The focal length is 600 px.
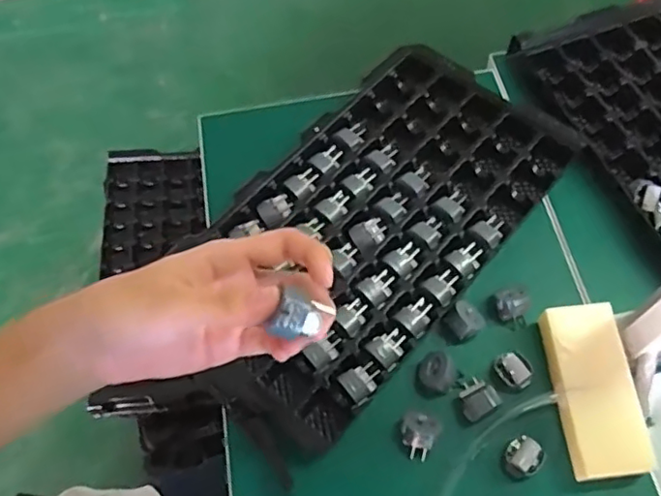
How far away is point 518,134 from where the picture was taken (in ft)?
1.857

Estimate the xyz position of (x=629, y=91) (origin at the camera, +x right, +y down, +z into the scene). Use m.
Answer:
(0.284, -0.148, 0.552)

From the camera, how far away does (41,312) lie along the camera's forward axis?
0.314m

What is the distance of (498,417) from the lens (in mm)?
431

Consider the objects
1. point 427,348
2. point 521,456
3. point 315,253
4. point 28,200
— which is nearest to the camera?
point 315,253

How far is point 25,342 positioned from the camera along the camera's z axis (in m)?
0.316

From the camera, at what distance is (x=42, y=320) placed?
312 mm

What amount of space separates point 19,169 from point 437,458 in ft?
5.411

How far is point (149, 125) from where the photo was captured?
1.699 metres

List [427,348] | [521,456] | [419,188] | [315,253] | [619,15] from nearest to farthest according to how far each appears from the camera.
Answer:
[315,253]
[521,456]
[427,348]
[419,188]
[619,15]

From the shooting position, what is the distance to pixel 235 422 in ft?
1.430

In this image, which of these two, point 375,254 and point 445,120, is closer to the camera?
point 375,254

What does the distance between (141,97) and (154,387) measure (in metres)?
1.165

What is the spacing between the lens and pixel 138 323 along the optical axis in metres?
0.292

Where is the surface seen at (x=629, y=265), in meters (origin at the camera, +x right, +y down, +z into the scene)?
(0.256, 0.015, 0.498)

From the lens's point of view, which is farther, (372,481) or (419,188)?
(419,188)

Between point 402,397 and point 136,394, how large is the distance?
15.93 inches

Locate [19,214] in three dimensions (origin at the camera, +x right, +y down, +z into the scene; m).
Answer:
(-0.775, -0.084, 1.528)

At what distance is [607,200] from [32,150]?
1.637 m

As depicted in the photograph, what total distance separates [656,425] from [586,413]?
83 mm

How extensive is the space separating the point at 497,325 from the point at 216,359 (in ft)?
0.797

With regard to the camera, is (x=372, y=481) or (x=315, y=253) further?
(x=372, y=481)

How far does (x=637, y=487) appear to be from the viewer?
1.343ft
